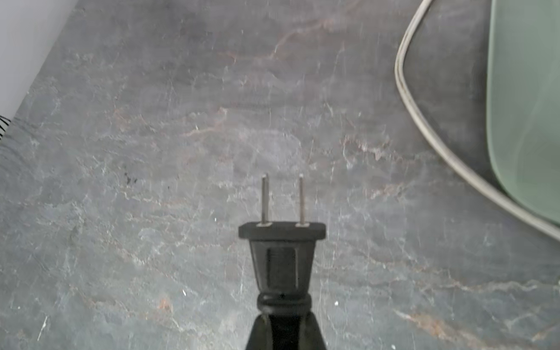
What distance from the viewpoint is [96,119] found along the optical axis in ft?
1.37

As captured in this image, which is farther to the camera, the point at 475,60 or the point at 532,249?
the point at 475,60

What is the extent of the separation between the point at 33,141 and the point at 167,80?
279 millimetres

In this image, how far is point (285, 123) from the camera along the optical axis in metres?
0.29

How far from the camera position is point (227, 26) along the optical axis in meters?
0.36

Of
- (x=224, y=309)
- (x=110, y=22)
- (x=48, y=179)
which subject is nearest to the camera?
(x=224, y=309)

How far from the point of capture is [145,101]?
1.259 feet

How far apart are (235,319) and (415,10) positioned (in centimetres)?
31.3

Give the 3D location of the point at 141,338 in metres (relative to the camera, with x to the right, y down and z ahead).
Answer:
(-0.139, 0.153, 0.295)

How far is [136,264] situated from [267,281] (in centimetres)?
28.2

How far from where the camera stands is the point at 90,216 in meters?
0.37

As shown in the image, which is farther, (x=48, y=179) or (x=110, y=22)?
(x=110, y=22)

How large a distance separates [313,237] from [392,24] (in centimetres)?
25.3

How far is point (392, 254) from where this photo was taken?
0.728 ft

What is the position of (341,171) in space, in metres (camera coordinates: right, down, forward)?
(0.054, -0.003, 0.254)

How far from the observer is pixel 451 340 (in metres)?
0.20

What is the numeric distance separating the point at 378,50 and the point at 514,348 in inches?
9.29

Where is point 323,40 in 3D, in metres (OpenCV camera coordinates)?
(0.045, -0.132, 0.294)

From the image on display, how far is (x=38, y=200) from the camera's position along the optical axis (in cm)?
42.2

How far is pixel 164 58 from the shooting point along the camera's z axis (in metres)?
0.39

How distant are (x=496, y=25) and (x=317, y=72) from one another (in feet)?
0.48

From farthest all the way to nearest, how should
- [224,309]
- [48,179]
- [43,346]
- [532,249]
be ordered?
[48,179]
[43,346]
[224,309]
[532,249]

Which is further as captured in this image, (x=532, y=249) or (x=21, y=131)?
(x=21, y=131)
